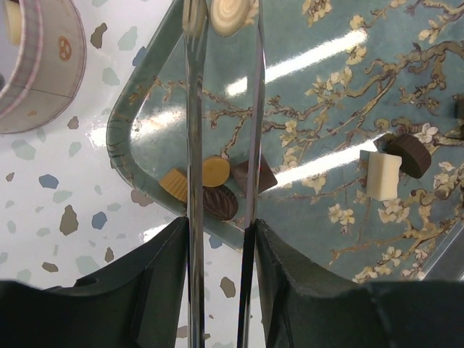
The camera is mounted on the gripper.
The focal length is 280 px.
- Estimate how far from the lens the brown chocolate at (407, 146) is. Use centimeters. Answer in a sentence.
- The z-distance from the camera to the brown chocolate at (407, 146) is 20.5 cm.
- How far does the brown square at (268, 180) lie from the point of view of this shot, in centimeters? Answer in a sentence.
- In camera coordinates, the brown square at (268, 180) has a depth of 21.2 cm.
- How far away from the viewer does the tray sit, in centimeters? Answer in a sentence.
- Relative to the camera, the tray sits at a depth of 21.6 cm.
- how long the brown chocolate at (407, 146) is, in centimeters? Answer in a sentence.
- The span of the brown chocolate at (407, 146) along its longest direction is 3.3 cm.
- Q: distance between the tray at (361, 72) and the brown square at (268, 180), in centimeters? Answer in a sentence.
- The brown square at (268, 180) lies at a distance from the tray at (361, 72) of about 11.0 cm.
